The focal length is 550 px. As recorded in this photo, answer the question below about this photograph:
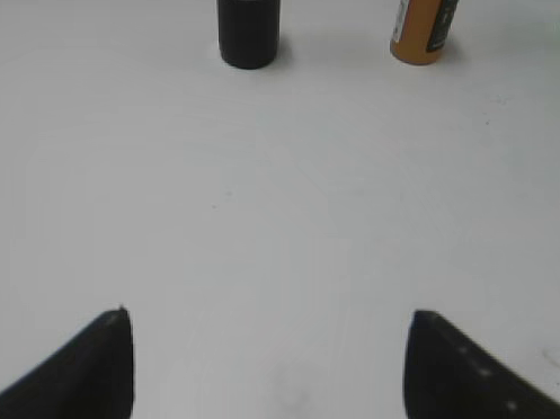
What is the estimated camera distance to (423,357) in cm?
10.9

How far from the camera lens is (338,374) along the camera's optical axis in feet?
1.184

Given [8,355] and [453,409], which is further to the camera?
[8,355]

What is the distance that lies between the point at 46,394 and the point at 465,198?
1.411 feet

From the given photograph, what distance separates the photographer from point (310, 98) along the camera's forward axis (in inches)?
21.38

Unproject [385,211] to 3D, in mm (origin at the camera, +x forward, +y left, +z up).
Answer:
(454, -86, -1)

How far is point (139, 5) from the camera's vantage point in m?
0.633

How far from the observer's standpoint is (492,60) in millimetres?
597

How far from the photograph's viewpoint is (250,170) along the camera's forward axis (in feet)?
1.558

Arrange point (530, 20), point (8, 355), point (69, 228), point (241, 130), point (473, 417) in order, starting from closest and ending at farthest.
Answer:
point (473, 417) → point (8, 355) → point (69, 228) → point (241, 130) → point (530, 20)

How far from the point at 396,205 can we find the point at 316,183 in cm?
6.8

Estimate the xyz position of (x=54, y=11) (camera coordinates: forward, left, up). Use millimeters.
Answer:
(617, 254, 223)

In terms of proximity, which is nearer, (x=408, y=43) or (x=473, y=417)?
(x=473, y=417)

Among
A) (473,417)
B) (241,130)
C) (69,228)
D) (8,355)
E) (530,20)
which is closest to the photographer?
(473,417)

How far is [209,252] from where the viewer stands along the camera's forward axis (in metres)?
0.417

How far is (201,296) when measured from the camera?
39.2 centimetres

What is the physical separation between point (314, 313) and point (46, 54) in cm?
39.5

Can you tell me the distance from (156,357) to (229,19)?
32.7 centimetres

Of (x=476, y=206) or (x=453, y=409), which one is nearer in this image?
(x=453, y=409)

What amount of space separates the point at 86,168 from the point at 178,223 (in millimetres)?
102

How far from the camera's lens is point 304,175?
47.5cm

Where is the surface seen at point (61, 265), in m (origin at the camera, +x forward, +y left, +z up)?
(0.403, 0.161, -0.041)

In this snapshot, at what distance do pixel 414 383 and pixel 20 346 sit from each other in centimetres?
32.0
